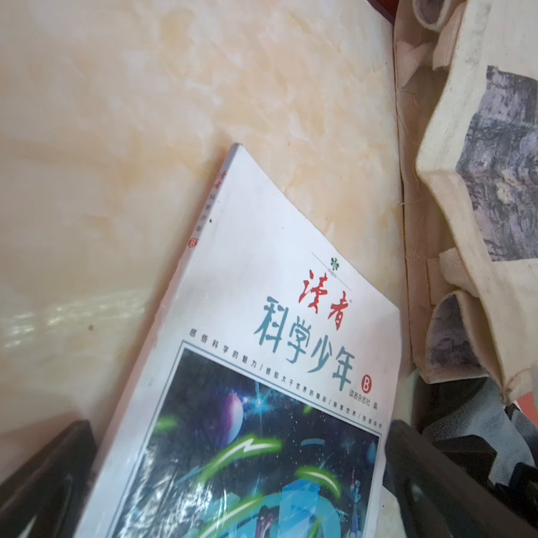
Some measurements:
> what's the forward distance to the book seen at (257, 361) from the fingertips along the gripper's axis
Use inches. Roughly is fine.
2
